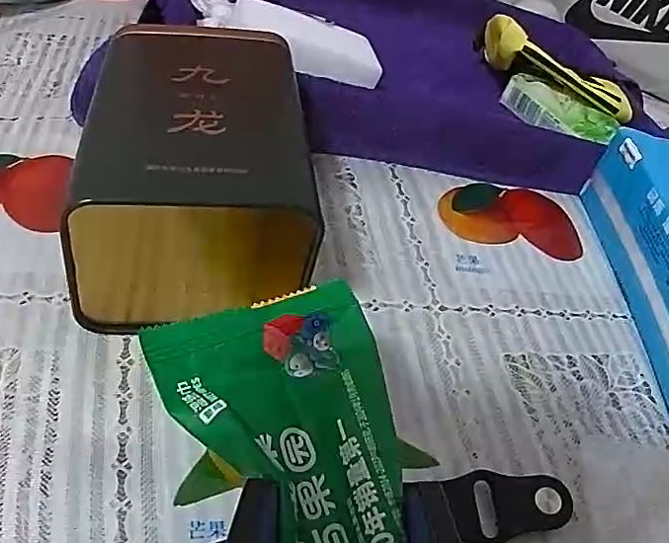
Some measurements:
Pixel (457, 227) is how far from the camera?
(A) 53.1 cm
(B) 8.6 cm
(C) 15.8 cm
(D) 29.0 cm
(D)

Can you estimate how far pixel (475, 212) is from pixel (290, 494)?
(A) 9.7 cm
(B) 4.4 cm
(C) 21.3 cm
(C)

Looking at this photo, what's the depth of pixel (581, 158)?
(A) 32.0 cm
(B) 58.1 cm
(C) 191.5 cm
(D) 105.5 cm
(A)

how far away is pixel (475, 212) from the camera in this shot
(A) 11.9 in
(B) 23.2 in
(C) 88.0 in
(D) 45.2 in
(A)

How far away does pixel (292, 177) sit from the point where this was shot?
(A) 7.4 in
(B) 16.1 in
(A)

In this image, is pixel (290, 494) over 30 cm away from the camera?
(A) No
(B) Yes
(A)

